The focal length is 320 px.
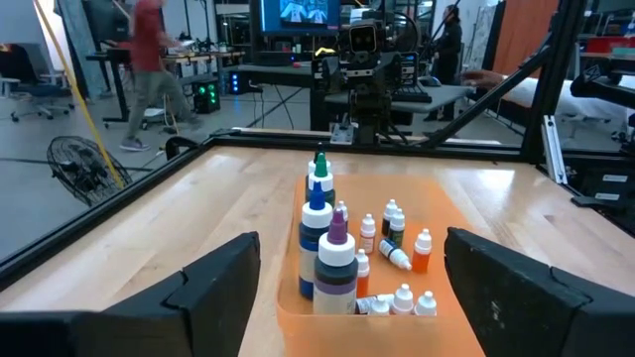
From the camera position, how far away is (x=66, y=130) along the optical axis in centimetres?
390.6

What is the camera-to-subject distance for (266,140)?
77.7 cm

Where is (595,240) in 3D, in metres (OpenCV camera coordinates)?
(0.370, 0.079, 0.426)

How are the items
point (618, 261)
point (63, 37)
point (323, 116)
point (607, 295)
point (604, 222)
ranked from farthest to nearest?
point (63, 37) > point (323, 116) > point (604, 222) > point (618, 261) > point (607, 295)

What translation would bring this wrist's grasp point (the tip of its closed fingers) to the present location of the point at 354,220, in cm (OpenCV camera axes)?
(3.8, 3.5, 34.2)

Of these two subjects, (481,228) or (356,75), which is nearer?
(481,228)

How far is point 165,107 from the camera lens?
11.925 feet

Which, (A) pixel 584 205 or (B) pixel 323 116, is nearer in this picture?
(A) pixel 584 205

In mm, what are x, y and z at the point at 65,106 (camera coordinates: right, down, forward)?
(-3715, -1100, 4642)

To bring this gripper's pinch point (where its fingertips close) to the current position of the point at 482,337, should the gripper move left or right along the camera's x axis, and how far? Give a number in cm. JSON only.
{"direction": "right", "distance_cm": 3.3}

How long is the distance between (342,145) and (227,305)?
685 mm

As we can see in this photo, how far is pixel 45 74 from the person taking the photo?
4428 mm

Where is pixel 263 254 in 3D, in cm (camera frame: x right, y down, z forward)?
(-6.9, 8.7, 38.8)

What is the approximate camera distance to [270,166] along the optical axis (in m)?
0.66

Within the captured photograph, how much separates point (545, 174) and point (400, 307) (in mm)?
560

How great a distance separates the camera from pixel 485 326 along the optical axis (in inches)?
3.24

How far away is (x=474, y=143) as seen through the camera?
0.77 metres

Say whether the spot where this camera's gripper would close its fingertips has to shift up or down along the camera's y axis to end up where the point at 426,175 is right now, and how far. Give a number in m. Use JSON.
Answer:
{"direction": "up", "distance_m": 0.032}

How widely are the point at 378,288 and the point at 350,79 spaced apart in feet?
1.19

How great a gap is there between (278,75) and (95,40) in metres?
3.89

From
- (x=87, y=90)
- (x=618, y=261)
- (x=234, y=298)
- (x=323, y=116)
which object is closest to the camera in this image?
(x=234, y=298)

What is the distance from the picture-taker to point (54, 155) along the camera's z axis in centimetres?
186.4

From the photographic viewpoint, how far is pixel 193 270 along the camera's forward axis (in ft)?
0.25

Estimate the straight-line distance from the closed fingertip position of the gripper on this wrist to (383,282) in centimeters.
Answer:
25.7

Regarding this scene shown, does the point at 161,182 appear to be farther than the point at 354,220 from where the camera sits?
Yes

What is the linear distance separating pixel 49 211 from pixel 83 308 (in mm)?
2376

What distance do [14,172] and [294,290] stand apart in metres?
3.48
